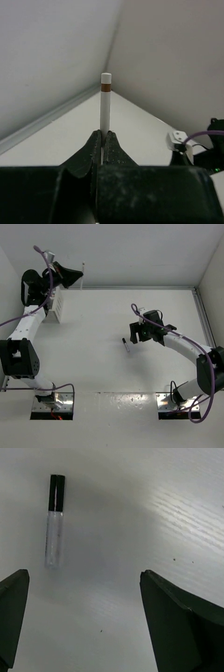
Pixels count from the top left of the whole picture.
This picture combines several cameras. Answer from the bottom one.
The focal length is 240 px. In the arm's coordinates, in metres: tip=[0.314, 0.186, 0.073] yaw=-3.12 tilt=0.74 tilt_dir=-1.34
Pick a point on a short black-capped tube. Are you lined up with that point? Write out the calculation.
Short black-capped tube: pixel (54, 521)
Going straight down, the gripper lands at: (102, 550)
Gap right in the image ≈ -0.044 m
Gap up in the image ≈ 0.028 m
Image right, in the arm's axes = (cos(yaw), sin(yaw)) = (cos(-3.12), sin(-3.12)) = (-1.000, -0.022)
Image up, in the arm's axes = (-sin(yaw), cos(yaw)) = (0.022, -1.000)
Move = gap right · image right + gap up · image up = -0.044 · (-1.000, -0.022) + 0.028 · (0.022, -1.000) = (0.045, -0.027) m
Target = tip + move = (0.314, 0.186) + (0.045, -0.027) = (0.359, 0.159) m
Length of the move = √(0.045² + (-0.027)²) = 0.052 m
Lined up (within 0.02 m)? 0.052 ≥ 0.02, so no
